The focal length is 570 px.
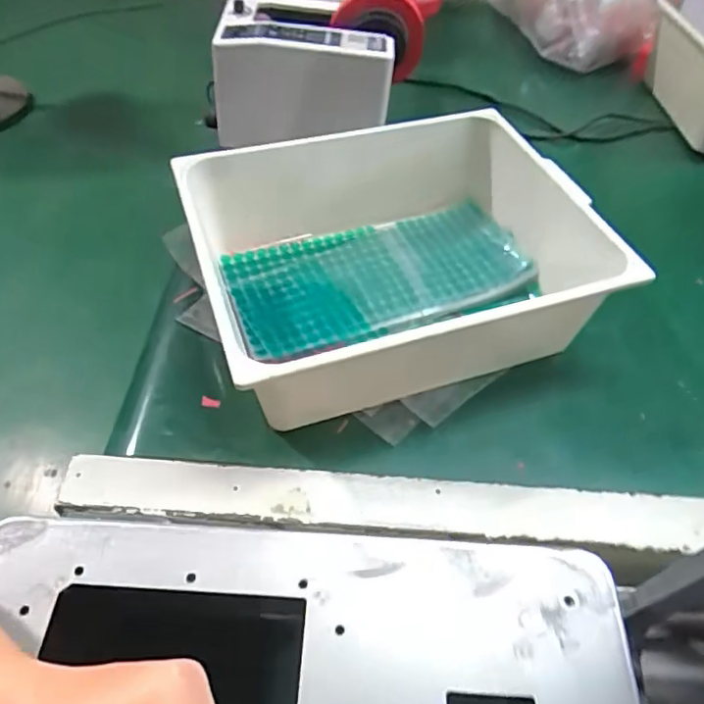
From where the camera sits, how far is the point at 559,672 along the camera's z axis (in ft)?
0.927

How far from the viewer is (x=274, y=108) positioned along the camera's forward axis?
0.819m

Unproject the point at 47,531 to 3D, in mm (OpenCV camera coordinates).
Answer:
(-168, 99, 315)

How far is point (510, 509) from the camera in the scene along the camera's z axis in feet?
1.525

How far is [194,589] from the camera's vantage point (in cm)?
30.1

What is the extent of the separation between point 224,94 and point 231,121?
0.259 ft

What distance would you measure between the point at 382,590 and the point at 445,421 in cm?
22.8

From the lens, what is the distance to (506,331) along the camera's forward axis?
45.9 centimetres

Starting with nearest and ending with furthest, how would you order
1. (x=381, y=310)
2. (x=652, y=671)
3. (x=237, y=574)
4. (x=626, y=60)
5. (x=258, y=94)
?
(x=237, y=574) < (x=652, y=671) < (x=381, y=310) < (x=258, y=94) < (x=626, y=60)

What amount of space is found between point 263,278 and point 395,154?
0.221 metres

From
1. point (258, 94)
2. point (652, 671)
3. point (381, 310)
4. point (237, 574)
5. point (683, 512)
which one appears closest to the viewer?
point (237, 574)

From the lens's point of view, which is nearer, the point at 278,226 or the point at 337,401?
the point at 337,401

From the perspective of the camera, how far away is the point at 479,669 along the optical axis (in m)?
0.282

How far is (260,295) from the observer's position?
0.578 meters

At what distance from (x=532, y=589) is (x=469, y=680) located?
0.058 meters

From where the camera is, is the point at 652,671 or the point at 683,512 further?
the point at 683,512

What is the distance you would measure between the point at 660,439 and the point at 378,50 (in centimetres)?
54.1

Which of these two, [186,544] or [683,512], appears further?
[683,512]

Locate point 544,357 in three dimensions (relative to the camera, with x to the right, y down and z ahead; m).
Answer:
(0.190, 0.005, 0.563)

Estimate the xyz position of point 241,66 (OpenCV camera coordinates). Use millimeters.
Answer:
(-134, -347, 694)

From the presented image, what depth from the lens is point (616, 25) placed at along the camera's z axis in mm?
906

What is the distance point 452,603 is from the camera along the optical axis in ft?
0.978

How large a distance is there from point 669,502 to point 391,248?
357 mm
